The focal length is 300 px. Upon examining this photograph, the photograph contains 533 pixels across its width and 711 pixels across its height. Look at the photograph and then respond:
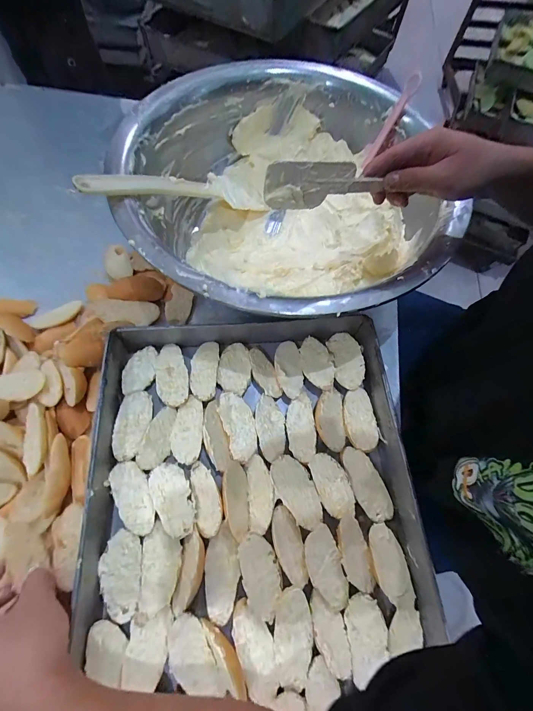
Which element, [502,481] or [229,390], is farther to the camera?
[229,390]

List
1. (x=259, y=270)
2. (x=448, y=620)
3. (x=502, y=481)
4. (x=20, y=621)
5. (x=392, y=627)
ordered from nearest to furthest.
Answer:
(x=502, y=481) < (x=20, y=621) < (x=448, y=620) < (x=392, y=627) < (x=259, y=270)

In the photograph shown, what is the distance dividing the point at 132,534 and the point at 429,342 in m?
0.546

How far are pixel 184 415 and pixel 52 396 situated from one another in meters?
0.164

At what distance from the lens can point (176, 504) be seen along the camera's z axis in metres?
0.357

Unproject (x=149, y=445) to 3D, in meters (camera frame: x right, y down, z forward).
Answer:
(-0.148, 0.114, 0.380)

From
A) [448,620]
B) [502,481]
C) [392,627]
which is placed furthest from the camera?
[392,627]

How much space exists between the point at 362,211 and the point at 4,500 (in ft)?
2.104

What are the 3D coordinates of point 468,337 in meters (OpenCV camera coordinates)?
(0.357, -0.032, 0.530)

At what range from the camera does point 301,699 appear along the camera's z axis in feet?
0.984

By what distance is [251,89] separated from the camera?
19.49 inches

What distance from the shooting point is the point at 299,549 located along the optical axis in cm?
35.7

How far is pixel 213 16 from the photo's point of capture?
534 mm

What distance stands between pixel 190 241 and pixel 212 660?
56.6cm

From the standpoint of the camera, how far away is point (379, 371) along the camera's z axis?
403 millimetres

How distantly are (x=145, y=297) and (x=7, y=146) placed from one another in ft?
1.763

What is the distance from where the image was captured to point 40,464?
33.9 centimetres

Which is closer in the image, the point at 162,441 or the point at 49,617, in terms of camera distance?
the point at 49,617

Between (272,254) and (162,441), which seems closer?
(162,441)

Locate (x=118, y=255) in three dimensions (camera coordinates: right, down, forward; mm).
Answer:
(-247, -167, 501)

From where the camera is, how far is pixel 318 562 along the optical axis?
13.50 inches

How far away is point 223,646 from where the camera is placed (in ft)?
1.000

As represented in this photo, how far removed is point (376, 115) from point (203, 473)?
0.621 metres
